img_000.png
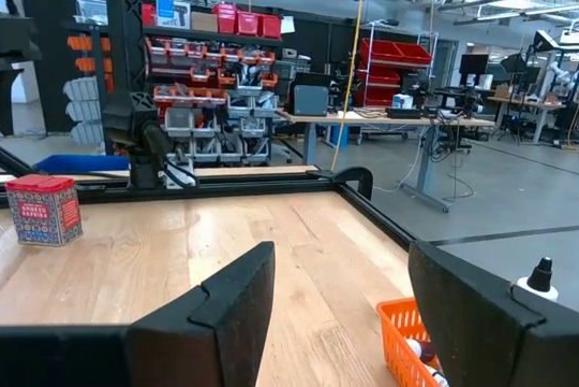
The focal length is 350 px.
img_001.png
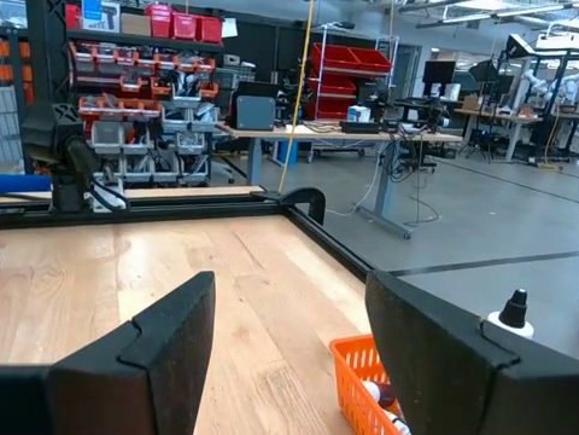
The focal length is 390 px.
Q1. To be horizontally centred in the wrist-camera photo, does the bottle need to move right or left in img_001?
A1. left

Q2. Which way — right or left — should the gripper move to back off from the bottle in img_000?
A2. left

